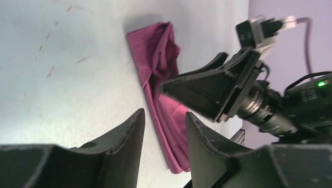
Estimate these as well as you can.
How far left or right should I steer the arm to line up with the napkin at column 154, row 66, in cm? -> 1.4 to the left
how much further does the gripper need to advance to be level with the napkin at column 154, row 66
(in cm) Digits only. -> 8.9
